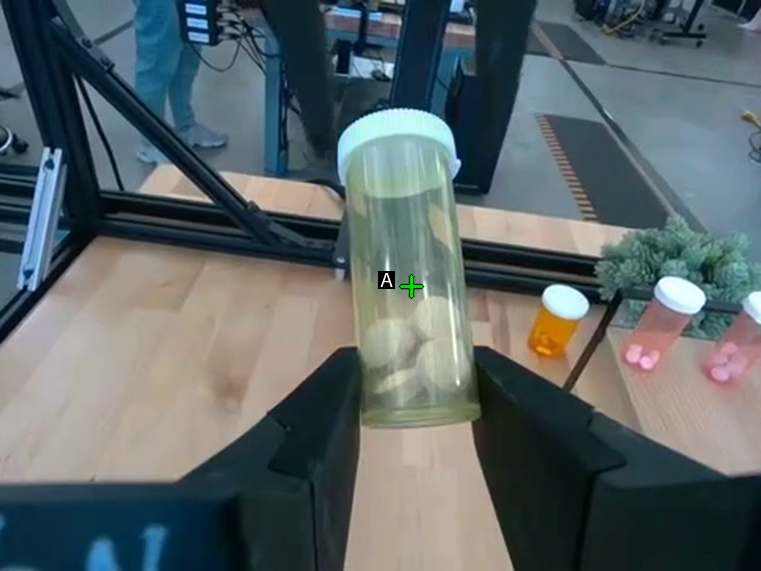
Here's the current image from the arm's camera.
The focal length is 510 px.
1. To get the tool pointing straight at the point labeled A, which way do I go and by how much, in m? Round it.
Left 0.00 meters, then up 0.02 meters.
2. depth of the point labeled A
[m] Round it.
0.10 meters.
